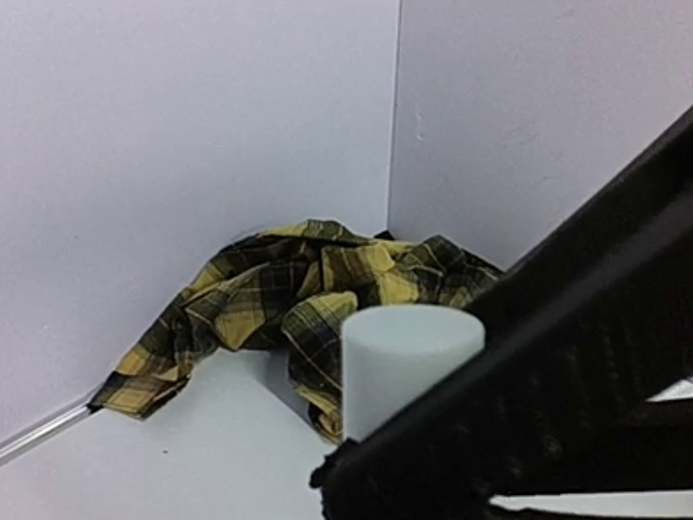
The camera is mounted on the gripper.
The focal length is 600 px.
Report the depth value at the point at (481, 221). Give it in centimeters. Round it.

It's roughly 81 centimeters from the lens.

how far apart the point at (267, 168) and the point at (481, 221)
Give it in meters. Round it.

Around 0.30 meters, point to point.

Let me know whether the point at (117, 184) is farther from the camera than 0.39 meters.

Yes

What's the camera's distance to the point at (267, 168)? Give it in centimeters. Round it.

73 centimeters or so.

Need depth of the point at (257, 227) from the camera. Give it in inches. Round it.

It's about 29 inches away.

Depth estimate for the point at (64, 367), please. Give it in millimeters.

About 609 millimeters from the camera.

